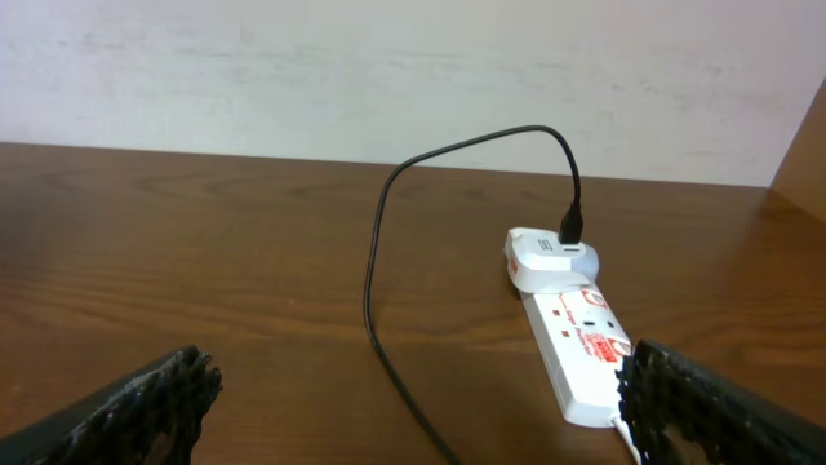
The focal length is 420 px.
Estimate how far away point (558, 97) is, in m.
0.55
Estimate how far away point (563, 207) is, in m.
0.52
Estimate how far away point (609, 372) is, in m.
0.28
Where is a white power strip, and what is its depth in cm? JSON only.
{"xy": [581, 336], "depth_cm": 30.3}
